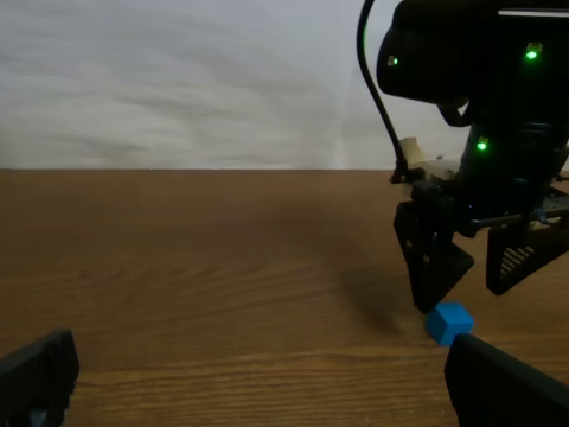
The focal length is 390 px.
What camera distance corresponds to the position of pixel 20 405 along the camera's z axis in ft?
0.246

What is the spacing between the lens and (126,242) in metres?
0.428

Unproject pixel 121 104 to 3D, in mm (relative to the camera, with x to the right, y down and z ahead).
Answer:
(-243, -162, 556)

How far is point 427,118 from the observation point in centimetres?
67.9

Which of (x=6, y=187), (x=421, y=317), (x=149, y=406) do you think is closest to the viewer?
(x=149, y=406)

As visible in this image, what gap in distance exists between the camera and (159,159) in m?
0.610

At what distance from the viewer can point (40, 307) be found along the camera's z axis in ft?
1.074

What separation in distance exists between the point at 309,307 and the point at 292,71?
0.377 m

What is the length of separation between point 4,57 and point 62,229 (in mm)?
262

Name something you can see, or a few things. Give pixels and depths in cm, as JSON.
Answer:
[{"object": "pale wall", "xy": [123, 82], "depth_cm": 54.2}]

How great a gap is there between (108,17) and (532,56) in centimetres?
49.7

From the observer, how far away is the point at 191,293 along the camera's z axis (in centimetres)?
36.8

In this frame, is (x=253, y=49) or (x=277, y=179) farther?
(x=277, y=179)

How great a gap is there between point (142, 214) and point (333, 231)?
24.8 centimetres

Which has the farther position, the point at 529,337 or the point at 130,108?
the point at 130,108

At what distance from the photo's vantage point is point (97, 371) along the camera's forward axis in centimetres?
28.0

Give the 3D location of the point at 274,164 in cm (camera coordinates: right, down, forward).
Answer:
(-1.8, -8.4, 66.0)

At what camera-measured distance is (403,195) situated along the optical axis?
2.008 ft
